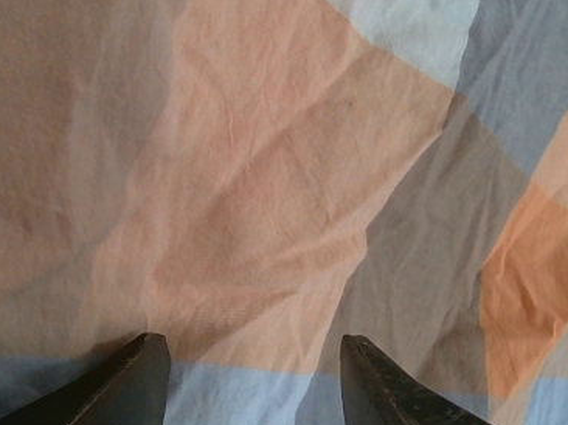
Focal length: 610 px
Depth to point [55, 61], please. ~4.1 inches.
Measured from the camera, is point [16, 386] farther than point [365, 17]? No.
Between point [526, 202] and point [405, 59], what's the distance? ~4.5 inches.
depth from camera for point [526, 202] ~10.4 inches.
